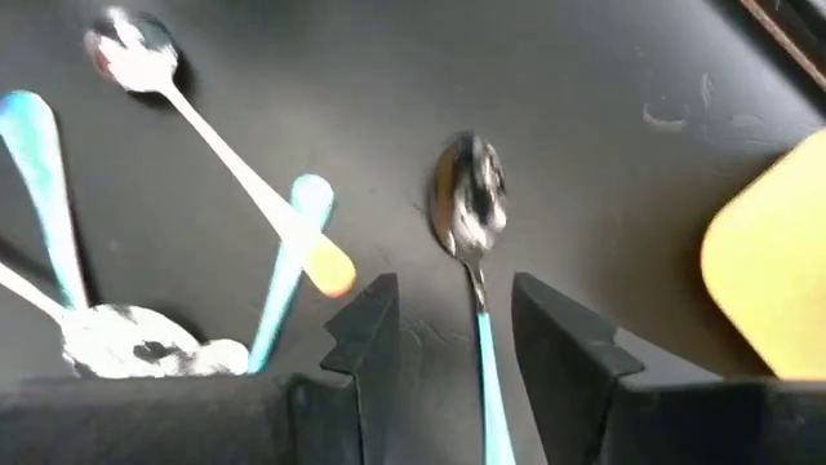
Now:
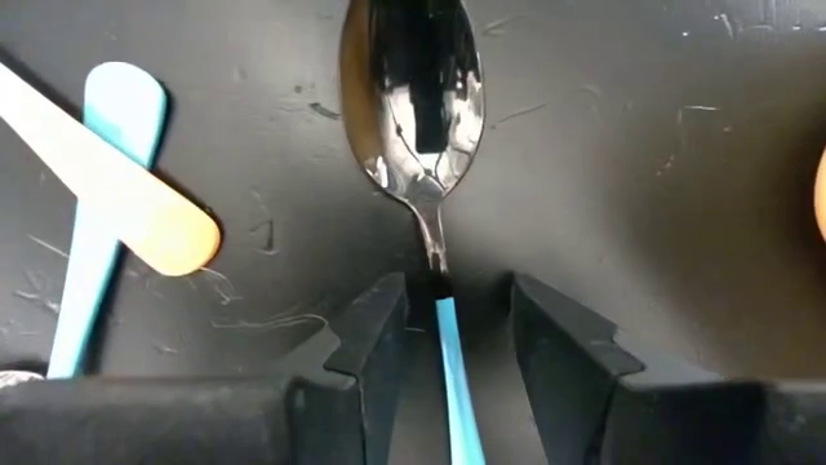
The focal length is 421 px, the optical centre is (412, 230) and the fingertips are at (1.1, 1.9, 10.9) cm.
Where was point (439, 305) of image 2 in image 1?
[480, 321]
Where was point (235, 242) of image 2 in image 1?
[363, 277]
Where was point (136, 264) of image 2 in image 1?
[308, 285]
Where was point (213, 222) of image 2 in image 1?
[351, 263]
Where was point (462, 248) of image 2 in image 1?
[494, 291]
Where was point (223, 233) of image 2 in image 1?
[357, 271]
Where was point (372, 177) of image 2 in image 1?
[445, 246]
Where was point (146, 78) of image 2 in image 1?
[325, 184]
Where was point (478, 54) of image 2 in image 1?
[503, 184]
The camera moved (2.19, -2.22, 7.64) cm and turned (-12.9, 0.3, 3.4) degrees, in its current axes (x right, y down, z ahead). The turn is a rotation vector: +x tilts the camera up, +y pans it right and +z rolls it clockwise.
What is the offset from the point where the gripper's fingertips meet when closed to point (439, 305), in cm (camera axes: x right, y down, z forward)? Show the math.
Match in image 1: (480, 321)
Lens distortion: small
Without the rotation = (480, 321) rotated by (12.9, -0.3, -3.4) degrees = (479, 221)
Shift in y = 221 − 305 = -84 px
Pixels from centre = 221 − 230 = -9 px
Depth = (focal length × move down − pixels from centre × move ahead) / shift = (421 × (-2.22) − (-9) × 7.64) / (-84) = (-934.62 − (-68.76)) / (-84) = -865.86 / (-84) = 10.3 cm
Right of the camera = (x − centre x) × depth / focal length = (439 − 412) × 10.3 / 421 = 0.7 cm
Down from the camera = (y − centre y) × depth / focal length = (305 − 230) × 10.3 / 421 = 1.8 cm
From the fingertips = (right, down, depth) − fingertips = (0.7, 1.8, 10.3) − (1.1, 1.9, 10.9) = (-0.4, -0.1, -0.6) cm
Between the fingers? yes
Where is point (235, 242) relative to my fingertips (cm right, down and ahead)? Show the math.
Match in image 1: (363, 277)
Lens distortion: small
Without the rotation = (363, 277) rotated by (12.9, -0.3, -3.4) degrees = (361, 185)
Shift in x = 361 − 235 = 126 px
Pixels from centre = 361 − 412 = -51 px
Depth = (focal length × move right − pixels from centre × move ahead) / shift = (421 × 2.19 − (-51) × 7.64) / 126 = (921.99 − (-389.64)) / 126 = 1311.63 / 126 = 10.4 cm
Right of the camera = (x − centre x) × depth / focal length = (235 − 412) × 10.4 / 421 = -4.4 cm
Down from the camera = (y − centre y) × depth / focal length = (242 − 230) × 10.4 / 421 = 0.3 cm
From the fingertips = (right, down, depth) − fingertips = (-4.4, 0.3, 10.4) − (1.1, 1.9, 10.9) = (-5.5, -1.6, -0.5) cm
Between the fingers? no
